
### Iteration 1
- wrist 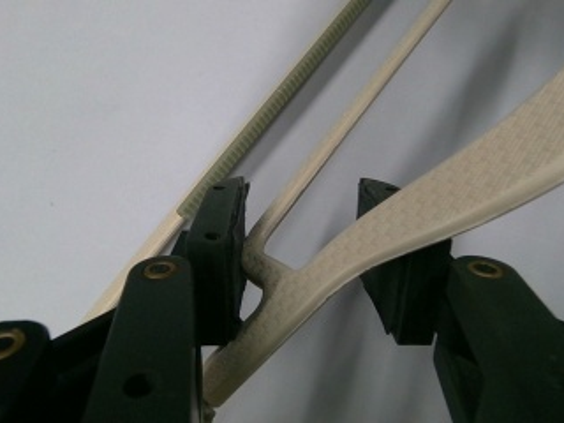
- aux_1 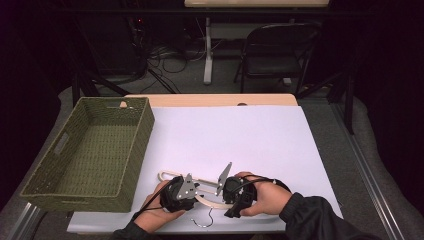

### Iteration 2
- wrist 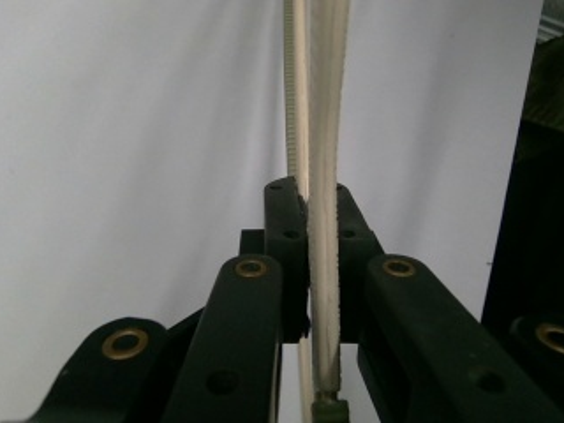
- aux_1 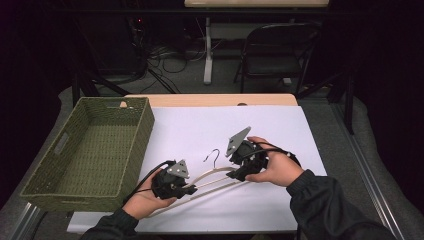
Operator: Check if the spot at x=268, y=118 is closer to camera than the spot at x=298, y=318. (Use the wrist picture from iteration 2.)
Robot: No
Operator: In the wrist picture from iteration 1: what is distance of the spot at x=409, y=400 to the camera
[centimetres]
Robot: Estimated at 11.1 cm.
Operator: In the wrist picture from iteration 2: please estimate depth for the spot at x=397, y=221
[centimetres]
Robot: About 18.2 cm.
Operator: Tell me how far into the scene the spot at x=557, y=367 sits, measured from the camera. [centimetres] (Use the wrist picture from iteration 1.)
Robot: I'd estimate 5.1 cm.
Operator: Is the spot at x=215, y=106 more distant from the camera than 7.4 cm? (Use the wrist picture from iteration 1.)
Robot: Yes
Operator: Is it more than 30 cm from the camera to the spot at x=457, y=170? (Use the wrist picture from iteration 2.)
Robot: No
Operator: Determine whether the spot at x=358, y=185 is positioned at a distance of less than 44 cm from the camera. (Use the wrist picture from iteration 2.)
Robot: Yes
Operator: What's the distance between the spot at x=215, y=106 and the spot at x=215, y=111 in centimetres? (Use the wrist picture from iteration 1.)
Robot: Just about 0.3 cm.
